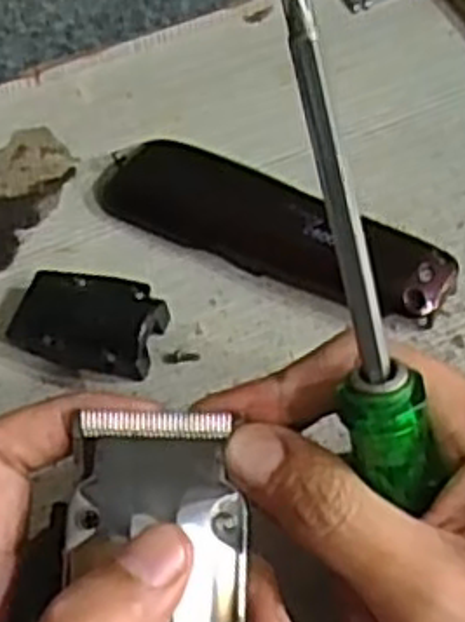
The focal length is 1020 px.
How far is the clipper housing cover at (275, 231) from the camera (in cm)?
39.5
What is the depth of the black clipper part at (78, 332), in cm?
37.5
